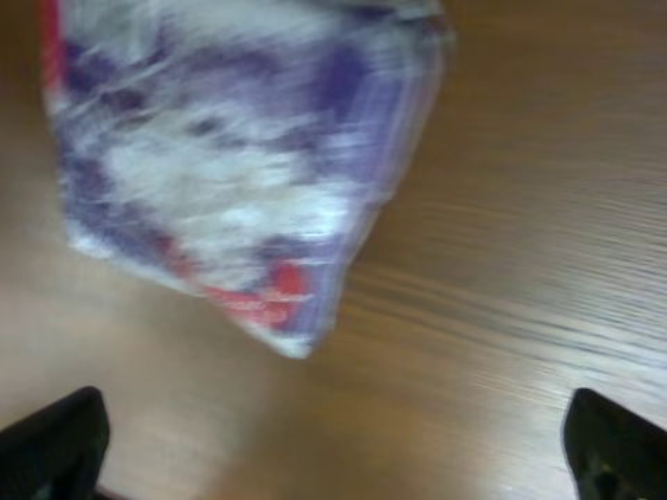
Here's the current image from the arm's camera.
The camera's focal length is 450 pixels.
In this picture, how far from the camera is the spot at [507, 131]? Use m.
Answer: 0.171 m
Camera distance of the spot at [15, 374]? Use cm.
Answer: 38.7 cm
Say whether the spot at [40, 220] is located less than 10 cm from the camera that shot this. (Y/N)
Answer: N
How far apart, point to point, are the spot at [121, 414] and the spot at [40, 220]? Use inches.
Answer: 6.8 in
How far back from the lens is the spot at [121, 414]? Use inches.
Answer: 14.3 in
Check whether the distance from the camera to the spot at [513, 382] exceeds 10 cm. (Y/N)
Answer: Y
